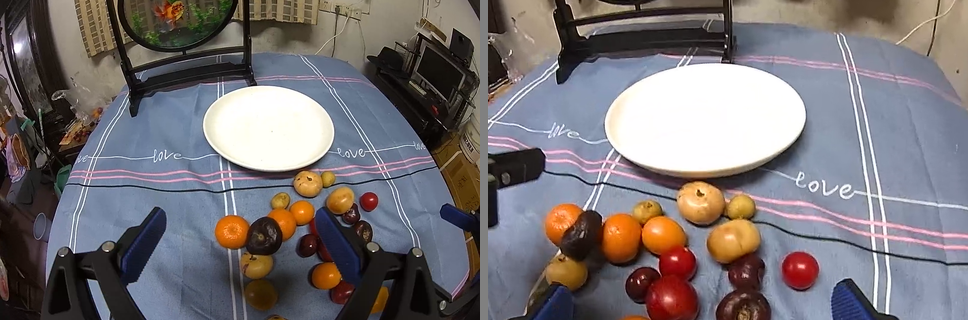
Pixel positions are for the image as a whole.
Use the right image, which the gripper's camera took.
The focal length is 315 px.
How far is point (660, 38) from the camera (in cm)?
55.6
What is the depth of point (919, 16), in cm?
80.7
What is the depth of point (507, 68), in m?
1.10
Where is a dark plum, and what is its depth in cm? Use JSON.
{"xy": [743, 315], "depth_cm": 22.2}
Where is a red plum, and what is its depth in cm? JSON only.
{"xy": [672, 302], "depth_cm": 21.9}
